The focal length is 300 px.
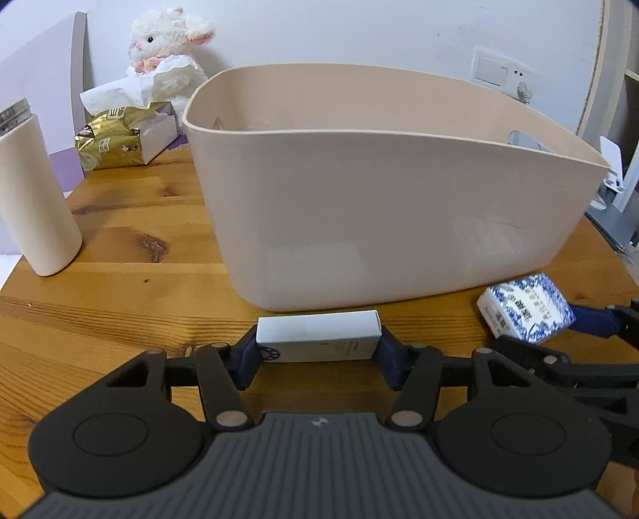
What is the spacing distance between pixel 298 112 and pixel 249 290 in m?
0.190

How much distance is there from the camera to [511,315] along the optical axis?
15.1 cm

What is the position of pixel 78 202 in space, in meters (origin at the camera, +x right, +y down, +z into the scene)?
(-0.296, -0.073, 0.268)

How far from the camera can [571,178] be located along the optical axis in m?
0.120

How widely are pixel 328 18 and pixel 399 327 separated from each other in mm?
513

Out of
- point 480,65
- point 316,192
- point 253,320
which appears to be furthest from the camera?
point 480,65

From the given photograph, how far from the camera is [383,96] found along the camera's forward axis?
26.5 cm

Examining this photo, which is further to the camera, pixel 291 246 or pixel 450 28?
pixel 450 28

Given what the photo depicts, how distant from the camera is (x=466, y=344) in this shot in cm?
16.8

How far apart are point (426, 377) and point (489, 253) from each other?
109 millimetres

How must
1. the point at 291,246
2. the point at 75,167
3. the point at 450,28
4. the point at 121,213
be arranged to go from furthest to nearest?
the point at 450,28, the point at 75,167, the point at 121,213, the point at 291,246

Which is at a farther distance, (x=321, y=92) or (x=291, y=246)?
(x=321, y=92)

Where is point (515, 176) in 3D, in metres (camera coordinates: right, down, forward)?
(0.088, -0.039, 0.111)

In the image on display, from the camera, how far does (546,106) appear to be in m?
0.496

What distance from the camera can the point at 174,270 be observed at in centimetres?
20.2

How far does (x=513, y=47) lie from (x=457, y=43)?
147 millimetres

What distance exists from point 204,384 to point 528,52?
76.8cm

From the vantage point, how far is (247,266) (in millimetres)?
140

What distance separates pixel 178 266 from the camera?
205mm

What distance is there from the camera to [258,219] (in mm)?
113

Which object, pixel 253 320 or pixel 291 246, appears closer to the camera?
pixel 291 246

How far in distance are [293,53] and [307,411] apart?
1.770 feet

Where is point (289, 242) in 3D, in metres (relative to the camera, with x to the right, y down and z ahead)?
(-0.013, -0.008, 0.124)
